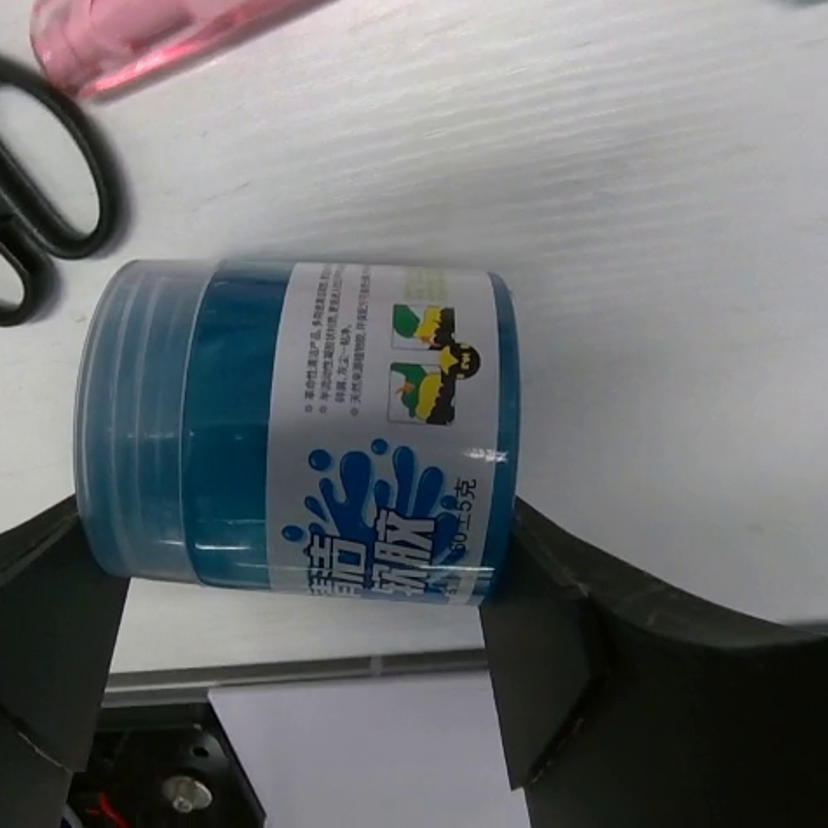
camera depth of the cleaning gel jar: 10 cm.
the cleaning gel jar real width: 7 cm.
